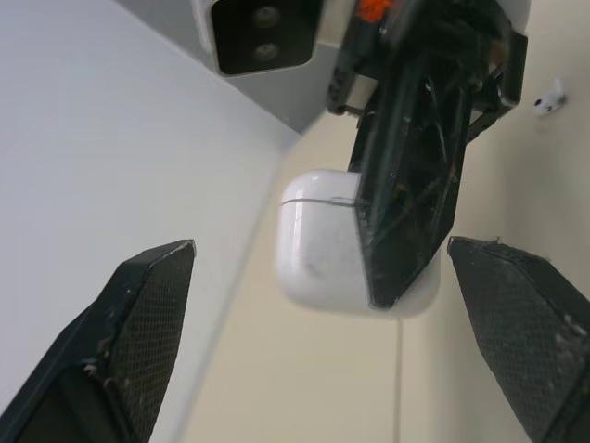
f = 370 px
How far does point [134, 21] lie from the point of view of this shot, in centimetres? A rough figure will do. 78
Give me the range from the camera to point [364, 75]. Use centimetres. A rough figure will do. 12
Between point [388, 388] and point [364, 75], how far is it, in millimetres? 212
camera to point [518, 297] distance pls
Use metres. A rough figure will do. 0.07
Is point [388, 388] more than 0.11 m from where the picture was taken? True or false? true
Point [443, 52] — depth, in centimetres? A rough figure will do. 10
